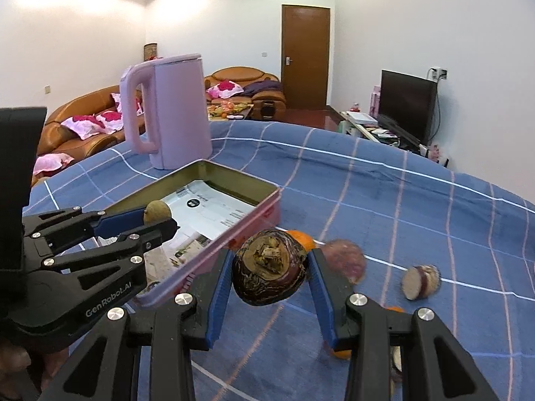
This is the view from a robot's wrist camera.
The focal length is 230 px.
<question>Taking the top-left corner as the origin, which would have the minimum y pixel coordinate, the pink kettle or the dark purple-brown shrivelled fruit at (269, 267)?
(1) the dark purple-brown shrivelled fruit
(2) the pink kettle</question>
<answer>(2)</answer>
<question>If the camera were level and pointing due south, would the pink kettle be toward the east or west?
(1) west
(2) east</question>
<answer>(2)</answer>
<question>With scissors working down from the picture's top, which of the dark purple-brown shrivelled fruit at (269, 267) or the pink kettle do they reach first?
(1) the pink kettle
(2) the dark purple-brown shrivelled fruit</question>
<answer>(1)</answer>
<question>If every pixel's x were replaced by width minus x, which side would the pink kettle land on, right or left?
(1) left
(2) right</question>
<answer>(2)</answer>
